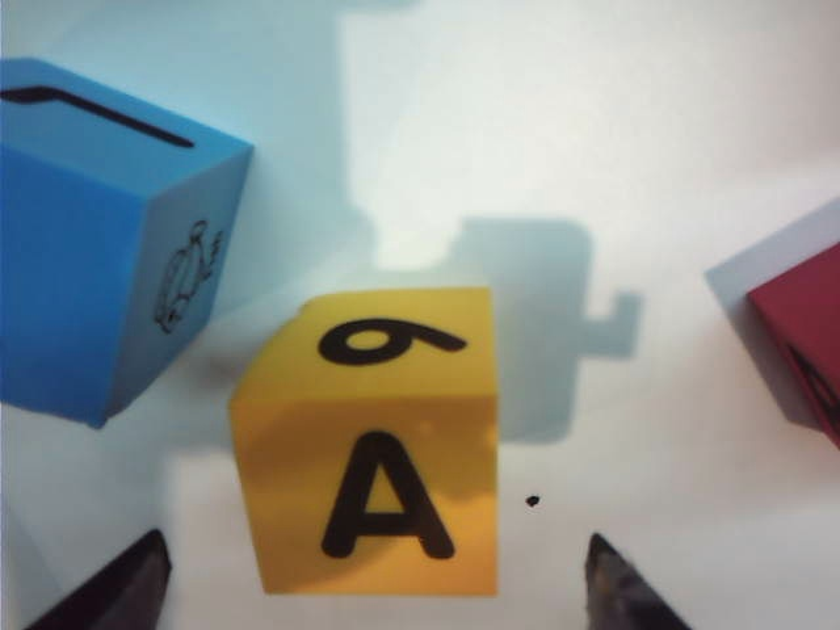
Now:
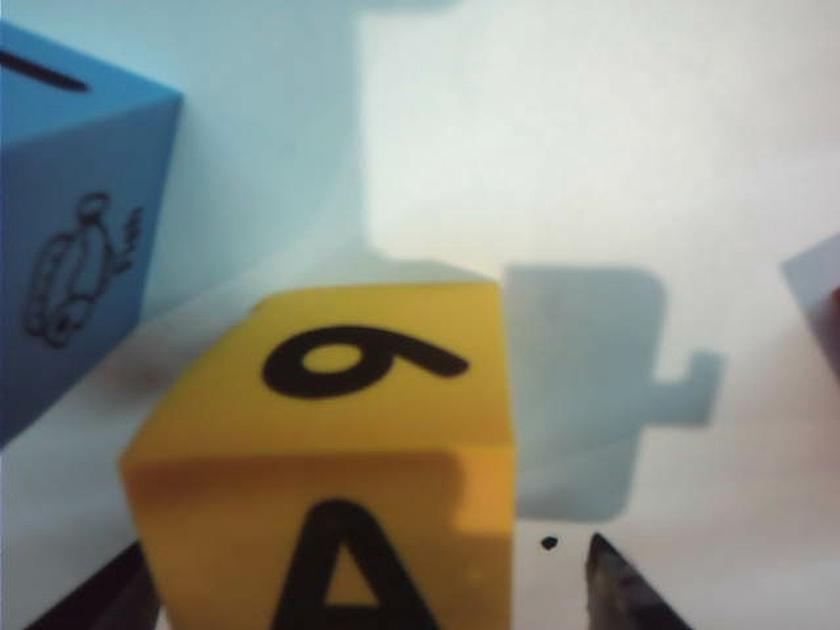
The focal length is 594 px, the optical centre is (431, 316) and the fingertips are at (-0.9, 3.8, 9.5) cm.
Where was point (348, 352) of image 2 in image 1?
[379, 335]
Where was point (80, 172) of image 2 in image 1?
[194, 205]
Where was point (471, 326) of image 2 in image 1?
[469, 318]
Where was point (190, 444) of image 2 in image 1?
[274, 394]
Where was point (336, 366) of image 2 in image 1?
[372, 345]
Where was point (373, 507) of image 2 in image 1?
[401, 437]
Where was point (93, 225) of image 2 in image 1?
[196, 243]
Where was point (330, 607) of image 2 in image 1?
[369, 512]
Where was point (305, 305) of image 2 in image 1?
[344, 304]
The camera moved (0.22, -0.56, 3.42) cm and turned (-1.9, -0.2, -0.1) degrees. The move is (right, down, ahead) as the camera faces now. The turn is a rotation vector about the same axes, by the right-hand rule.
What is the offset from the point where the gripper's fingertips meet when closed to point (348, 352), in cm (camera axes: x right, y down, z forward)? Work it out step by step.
Match in image 1: (379, 335)
Lens distortion: small
Corrected for the turn = (379, 335) rotated by (1.9, 0.2, 0.1) degrees = (381, 315)
Disparity in y = 315 - 352 = -37 px
Pixels from centre = 315 - 316 = -1 px
Depth = (focal length * move down - pixels from centre * move ahead) / disparity = (594 * (-0.56) - (-1) * 3.42) / (-37) = (-332.64 - (-3.42)) / (-37) = -329.22 / (-37) = 8.9 cm
Right of the camera = (x - centre x) * depth / focal length = (348 - 431) * 8.9 / 594 = -1.2 cm
Down from the camera = (y - centre y) * depth / focal length = (352 - 316) * 8.9 / 594 = 0.5 cm
From the fingertips = (right, down, depth) - fingertips = (-1.2, 0.5, 8.9) - (-0.9, 3.8, 9.5) = (-0.3, -3.3, -0.6) cm
If I closed now, would that point be between the fingertips? no
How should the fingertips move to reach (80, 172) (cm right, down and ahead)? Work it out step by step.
Match in image 1: (194, 205)
Lens distortion: small
Corrected for the turn = (194, 205) rotated by (1.9, 0.2, 0.1) degrees = (195, 184)
Disparity in x = 195 - 80 = 115 px
Pixels from centre = 195 - 431 = -236 px
Depth = (focal length * move right - pixels from centre * move ahead) / disparity = (594 * 0.22 - (-236) * 3.42) / 115 = (130.68 - (-807.12)) / 115 = 937.8 / 115 = 8.2 cm
Right of the camera = (x - centre x) * depth / focal length = (80 - 431) * 8.2 / 594 = -4.8 cm
Down from the camera = (y - centre y) * depth / focal length = (172 - 316) * 8.2 / 594 = -2.0 cm
From the fingertips = (right, down, depth) - fingertips = (-4.8, -2.0, 8.2) - (-0.9, 3.8, 9.5) = (-3.9, -5.8, -1.3) cm
If I closed now, would that point be between the fingertips? no
